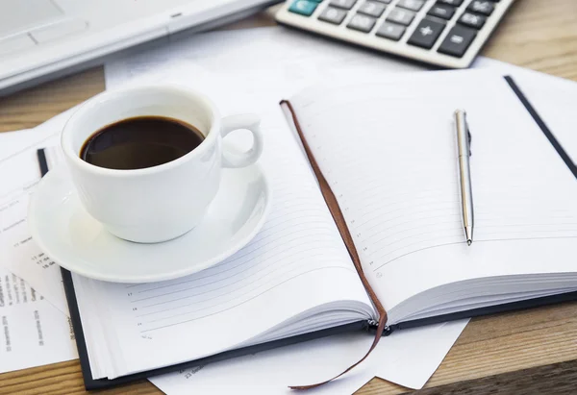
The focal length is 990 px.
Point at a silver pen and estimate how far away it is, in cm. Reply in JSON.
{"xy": [464, 174], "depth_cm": 63.6}
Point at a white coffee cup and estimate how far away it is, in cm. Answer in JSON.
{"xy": [161, 184], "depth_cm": 55.5}
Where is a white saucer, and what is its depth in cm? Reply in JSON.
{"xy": [145, 259], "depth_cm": 58.5}
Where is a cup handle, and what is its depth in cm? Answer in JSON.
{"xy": [257, 139], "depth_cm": 60.3}
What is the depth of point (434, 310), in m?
0.582
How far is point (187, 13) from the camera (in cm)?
77.7
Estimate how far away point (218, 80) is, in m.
0.778
